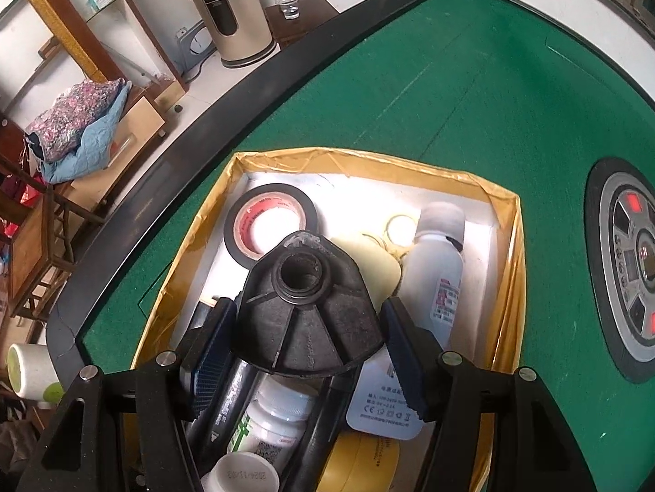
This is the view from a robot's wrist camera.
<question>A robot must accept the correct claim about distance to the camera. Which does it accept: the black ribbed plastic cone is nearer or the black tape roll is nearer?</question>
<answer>the black ribbed plastic cone is nearer</answer>
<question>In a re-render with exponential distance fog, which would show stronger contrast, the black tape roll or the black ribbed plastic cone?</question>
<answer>the black ribbed plastic cone</answer>
